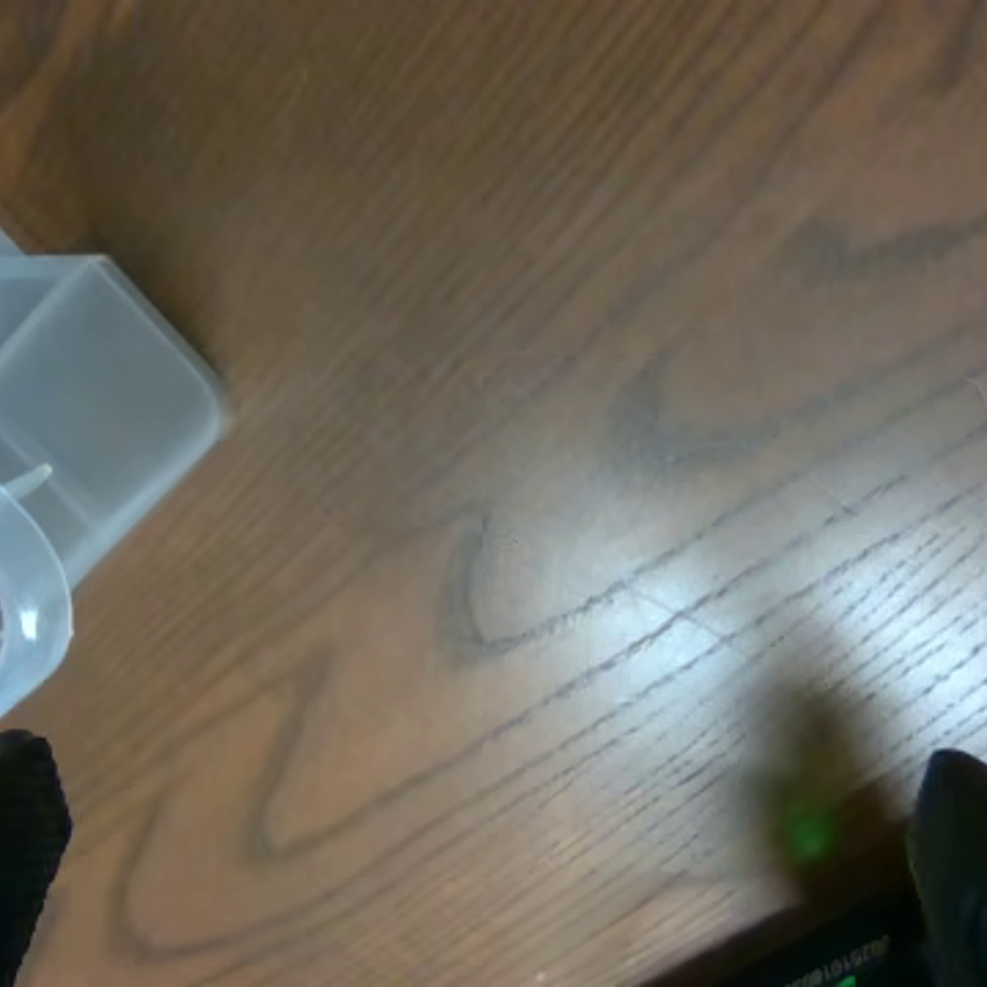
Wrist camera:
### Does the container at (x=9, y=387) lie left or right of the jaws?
Left

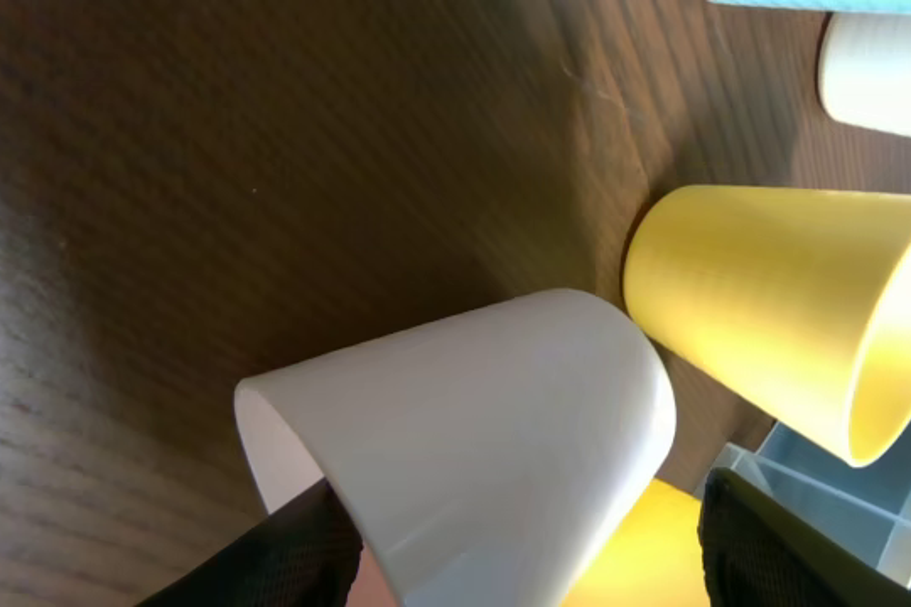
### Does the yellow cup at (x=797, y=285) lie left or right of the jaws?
Right

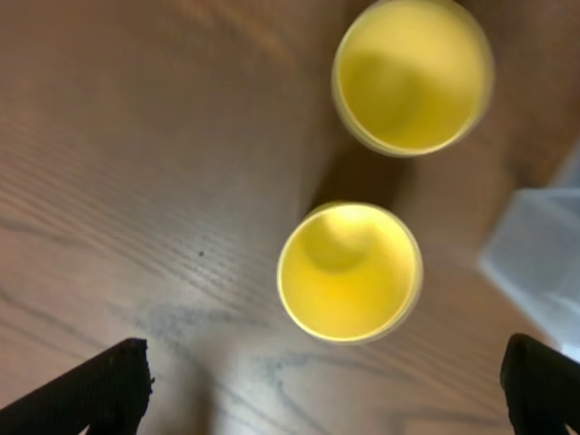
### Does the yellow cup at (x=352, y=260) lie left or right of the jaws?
Right

